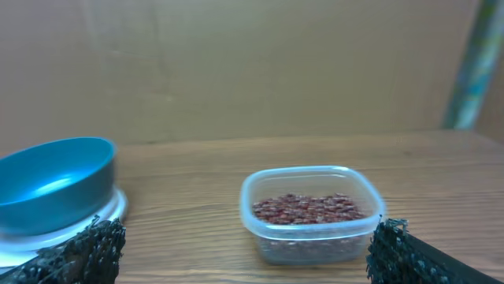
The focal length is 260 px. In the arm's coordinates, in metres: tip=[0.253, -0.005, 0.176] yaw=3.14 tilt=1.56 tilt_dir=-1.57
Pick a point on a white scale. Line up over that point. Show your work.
White scale: pixel (20, 248)
Where the gripper would land: below the image
Error right in the image ~ -0.278 m
Error up in the image ~ 0.145 m
Image right, in the arm's axes = (cos(yaw), sin(yaw)) = (cos(3.14), sin(3.14)) = (-1.000, 0.002)
Image up, in the arm's axes = (-sin(yaw), cos(yaw)) = (-0.002, -1.000)
Move = error right * image right + error up * image up = -0.278 * (-1.000, 0.002) + 0.145 * (-0.002, -1.000) = (0.278, -0.146) m
Goal = tip + move = (0.253, -0.005) + (0.278, -0.146) = (0.531, -0.151) m
Distance to move = sqrt(0.278**2 + (-0.146)**2) = 0.314 m
Lined up before the move (within 0.02 m)? 0.314 >= 0.02, so no
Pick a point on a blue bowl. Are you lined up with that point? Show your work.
Blue bowl: pixel (57, 176)
Where the gripper would land: below the image
Error right in the image ~ -0.311 m
Error up in the image ~ 0.265 m
Image right, in the arm's axes = (cos(yaw), sin(yaw)) = (cos(3.14), sin(3.14)) = (-1.000, 0.002)
Image up, in the arm's axes = (-sin(yaw), cos(yaw)) = (-0.002, -1.000)
Move = error right * image right + error up * image up = -0.311 * (-1.000, 0.002) + 0.265 * (-0.002, -1.000) = (0.310, -0.266) m
Goal = tip + move = (0.253, -0.005) + (0.310, -0.266) = (0.563, -0.271) m
Distance to move = sqrt(0.310**2 + (-0.266)**2) = 0.408 m
Lined up (within 0.02 m)? 0.408 >= 0.02, so no
